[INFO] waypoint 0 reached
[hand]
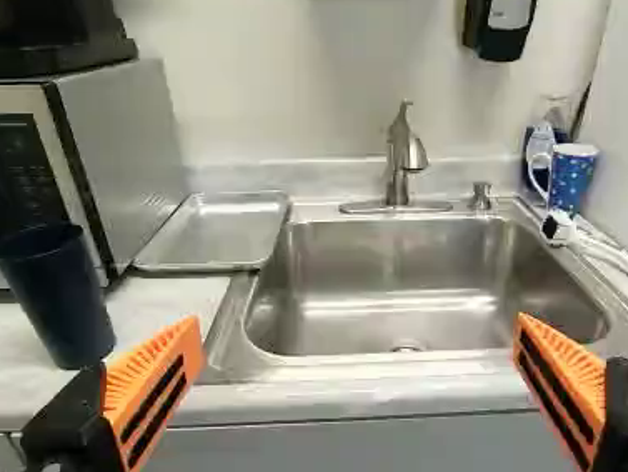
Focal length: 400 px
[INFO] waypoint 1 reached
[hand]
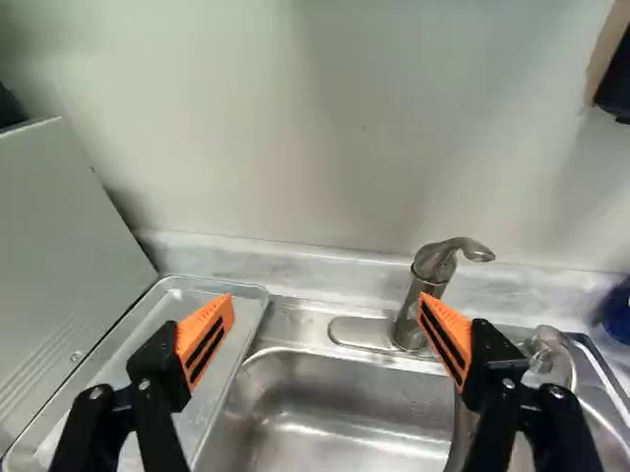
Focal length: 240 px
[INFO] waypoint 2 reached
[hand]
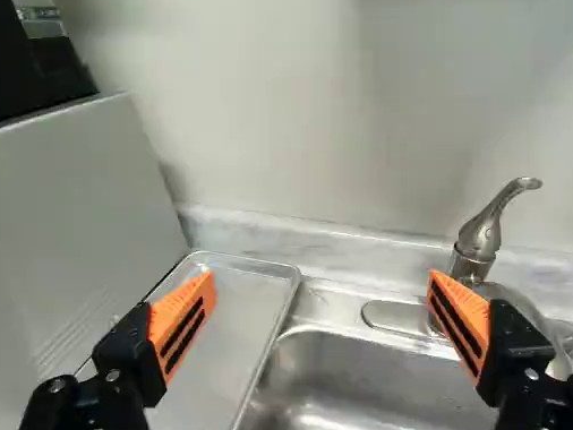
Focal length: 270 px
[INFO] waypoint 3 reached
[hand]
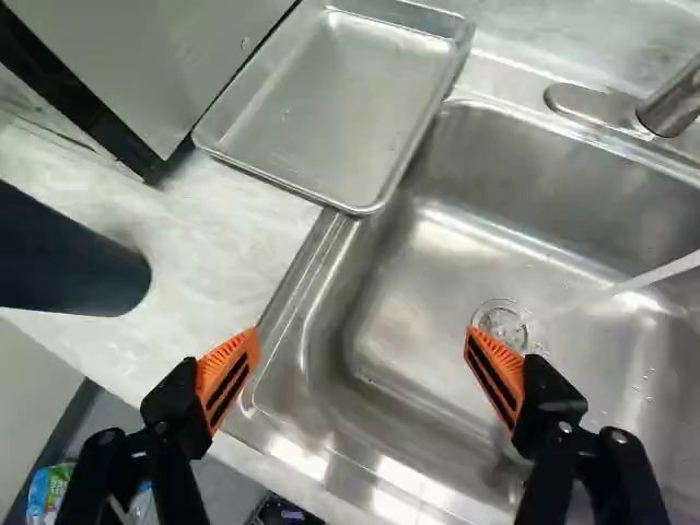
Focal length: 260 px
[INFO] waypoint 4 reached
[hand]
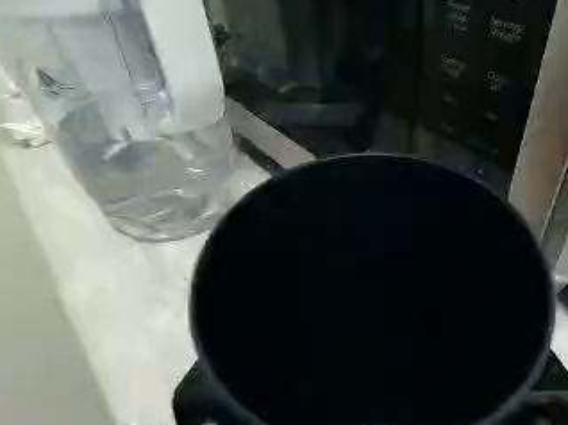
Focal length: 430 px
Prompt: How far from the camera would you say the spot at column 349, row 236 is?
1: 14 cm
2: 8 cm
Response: 1

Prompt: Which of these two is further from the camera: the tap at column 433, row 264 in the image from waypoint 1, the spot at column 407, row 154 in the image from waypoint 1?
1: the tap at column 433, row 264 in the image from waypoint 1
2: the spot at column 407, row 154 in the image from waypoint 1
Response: 2

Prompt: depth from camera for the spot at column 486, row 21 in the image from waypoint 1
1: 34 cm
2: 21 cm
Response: 2

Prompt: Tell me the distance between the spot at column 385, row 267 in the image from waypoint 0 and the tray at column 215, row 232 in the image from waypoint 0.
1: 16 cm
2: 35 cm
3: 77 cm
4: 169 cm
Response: 2

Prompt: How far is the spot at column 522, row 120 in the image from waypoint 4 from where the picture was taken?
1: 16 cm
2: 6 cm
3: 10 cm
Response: 1

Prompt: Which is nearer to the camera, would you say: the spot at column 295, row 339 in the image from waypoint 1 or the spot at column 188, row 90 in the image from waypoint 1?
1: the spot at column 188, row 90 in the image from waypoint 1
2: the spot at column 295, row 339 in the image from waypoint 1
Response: 1

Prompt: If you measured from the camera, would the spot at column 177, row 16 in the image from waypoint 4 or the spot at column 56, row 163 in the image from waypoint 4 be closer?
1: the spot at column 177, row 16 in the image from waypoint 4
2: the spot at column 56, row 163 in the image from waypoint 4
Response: 1

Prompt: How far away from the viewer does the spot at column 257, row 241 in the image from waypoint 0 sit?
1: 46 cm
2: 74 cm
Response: 2

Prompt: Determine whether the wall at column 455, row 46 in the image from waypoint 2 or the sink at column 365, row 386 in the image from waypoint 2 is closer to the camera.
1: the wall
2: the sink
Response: 1

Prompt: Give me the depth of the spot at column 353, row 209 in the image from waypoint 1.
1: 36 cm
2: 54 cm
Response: 1

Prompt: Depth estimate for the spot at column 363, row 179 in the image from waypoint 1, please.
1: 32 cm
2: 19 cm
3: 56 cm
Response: 1

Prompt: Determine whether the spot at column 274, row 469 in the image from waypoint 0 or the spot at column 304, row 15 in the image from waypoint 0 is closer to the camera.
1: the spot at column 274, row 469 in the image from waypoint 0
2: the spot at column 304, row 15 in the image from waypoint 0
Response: 1

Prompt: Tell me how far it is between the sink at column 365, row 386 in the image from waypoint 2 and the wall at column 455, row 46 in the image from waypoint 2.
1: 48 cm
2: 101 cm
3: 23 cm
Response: 1

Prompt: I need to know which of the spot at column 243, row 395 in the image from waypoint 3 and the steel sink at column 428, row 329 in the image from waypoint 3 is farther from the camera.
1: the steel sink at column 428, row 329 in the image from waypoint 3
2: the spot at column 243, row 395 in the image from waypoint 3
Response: 1

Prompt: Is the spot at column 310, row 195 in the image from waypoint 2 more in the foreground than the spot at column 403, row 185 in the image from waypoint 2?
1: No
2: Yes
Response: 1

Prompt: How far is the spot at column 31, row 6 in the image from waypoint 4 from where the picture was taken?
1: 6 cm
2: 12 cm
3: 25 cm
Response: 3

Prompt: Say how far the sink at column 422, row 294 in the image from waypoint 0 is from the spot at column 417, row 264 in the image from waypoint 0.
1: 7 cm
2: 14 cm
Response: 1

